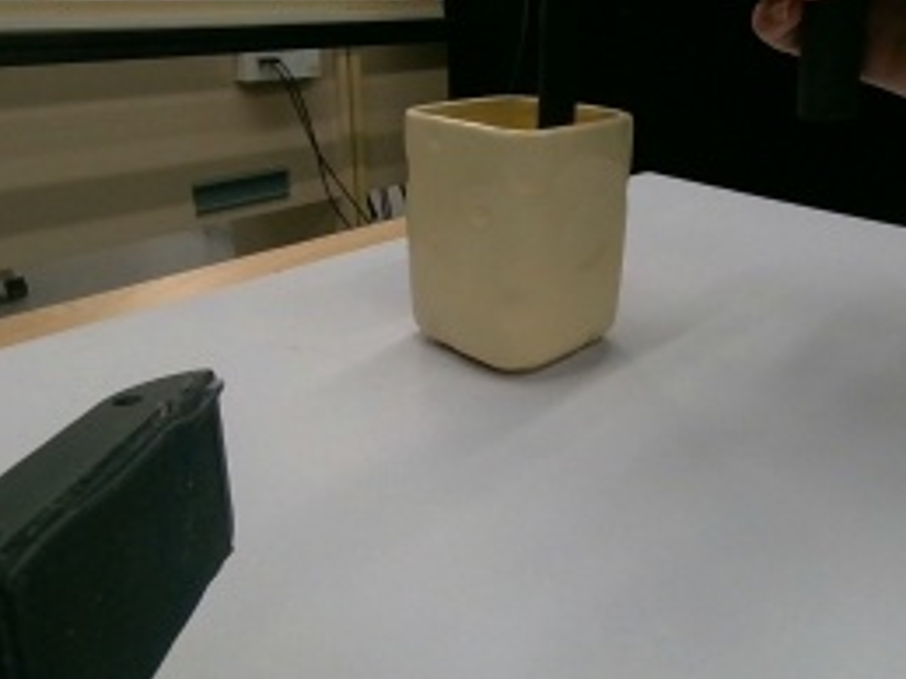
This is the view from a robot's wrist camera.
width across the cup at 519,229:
4 inches
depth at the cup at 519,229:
12 inches
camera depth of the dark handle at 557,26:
12 inches
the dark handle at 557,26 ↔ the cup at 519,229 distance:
3 inches
